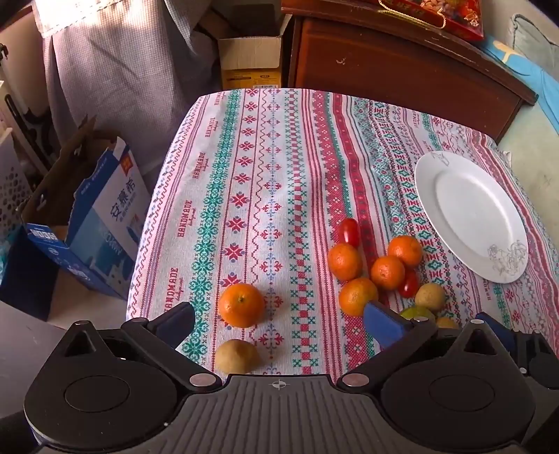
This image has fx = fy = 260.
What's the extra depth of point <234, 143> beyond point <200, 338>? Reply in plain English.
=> The depth of point <234, 143> exceeds that of point <200, 338> by 0.117 meters.
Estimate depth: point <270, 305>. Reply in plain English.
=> The range from the camera to point <270, 305> is 0.199 meters.
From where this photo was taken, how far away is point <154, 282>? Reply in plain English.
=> Relative to the camera, point <154, 282> sits at a depth of 0.196 meters.
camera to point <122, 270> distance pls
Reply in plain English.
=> From the lens, point <122, 270> is about 0.468 meters away.
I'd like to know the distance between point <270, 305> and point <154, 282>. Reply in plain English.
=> The distance from point <270, 305> to point <154, 282> is 0.098 meters.
